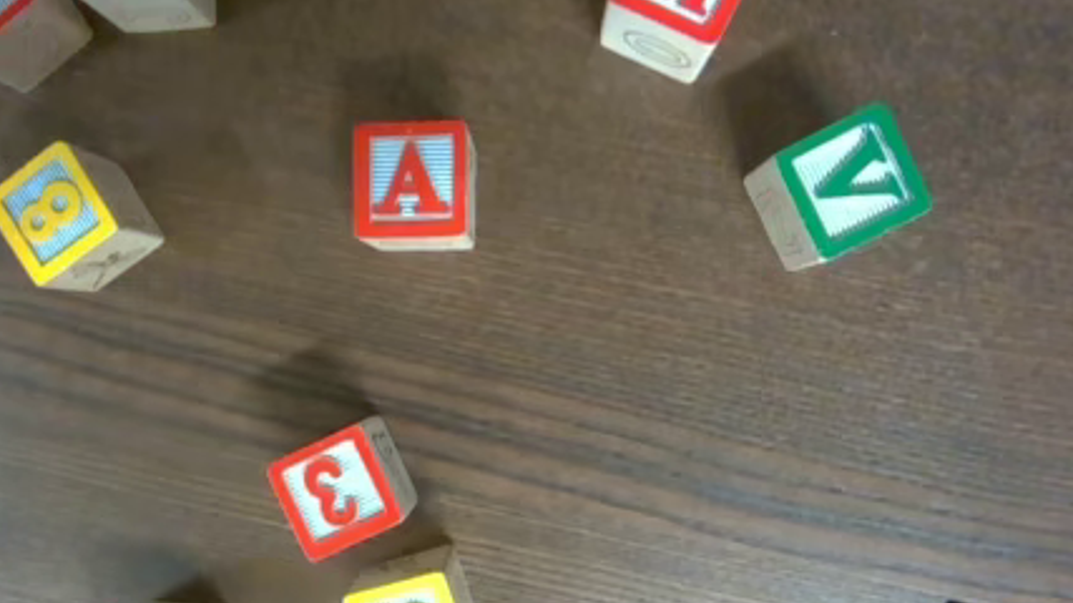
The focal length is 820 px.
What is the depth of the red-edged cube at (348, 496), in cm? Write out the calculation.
Actual size ~ 3.0 cm
Endpoints: (322, 440), (367, 538)
Size in pixels = sqrt((367 - 322)**2 + (538 - 440)**2) = 108 px
Depth = focal length * actual size / size in pixels = 820 * 3.0 / 108 = 22.8 cm
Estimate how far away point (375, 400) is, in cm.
25.3
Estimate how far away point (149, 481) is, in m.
0.265
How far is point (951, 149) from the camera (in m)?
0.227
